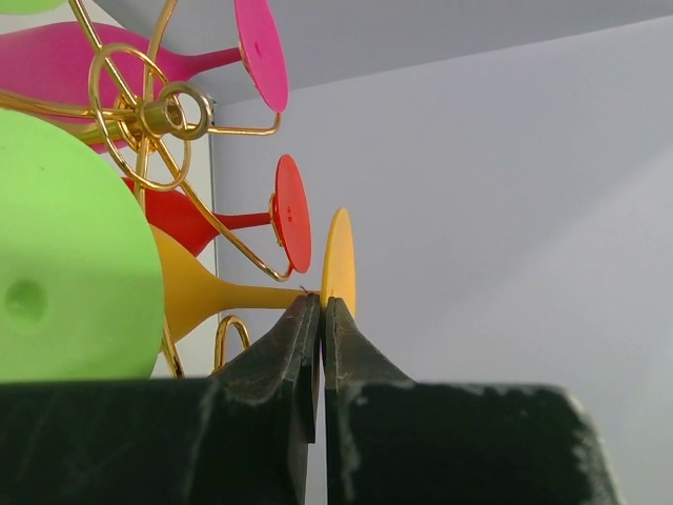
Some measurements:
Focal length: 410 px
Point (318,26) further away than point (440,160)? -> No.
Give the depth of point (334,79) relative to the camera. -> 0.878 m.
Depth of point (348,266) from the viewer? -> 0.188 m.
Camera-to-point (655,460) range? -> 0.739 m.
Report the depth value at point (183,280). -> 0.158 m.
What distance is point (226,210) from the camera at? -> 0.913 m.
